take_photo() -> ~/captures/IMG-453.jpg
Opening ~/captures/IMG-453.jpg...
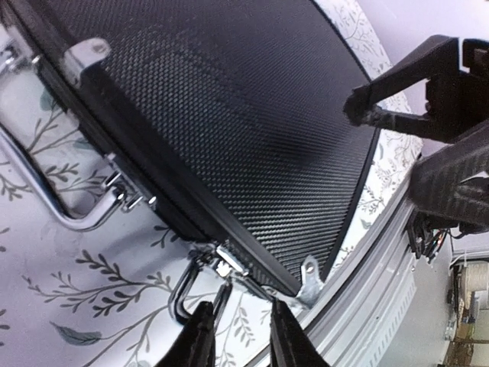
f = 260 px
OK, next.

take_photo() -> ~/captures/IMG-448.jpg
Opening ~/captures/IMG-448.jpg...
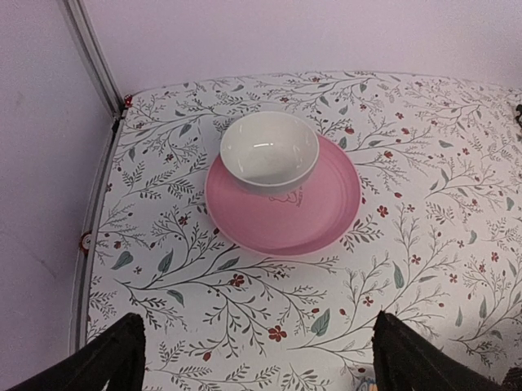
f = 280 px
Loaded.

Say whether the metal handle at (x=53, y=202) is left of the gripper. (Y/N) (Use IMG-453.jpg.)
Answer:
Y.
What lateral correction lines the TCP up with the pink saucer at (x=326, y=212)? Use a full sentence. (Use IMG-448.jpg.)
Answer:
The side-to-side move that centers the gripper on the pink saucer at (x=326, y=212) is 0.085 m right.
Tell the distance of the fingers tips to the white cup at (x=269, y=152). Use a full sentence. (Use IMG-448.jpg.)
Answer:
Measured at the fingertips, my distance to the white cup at (x=269, y=152) is 0.292 m.
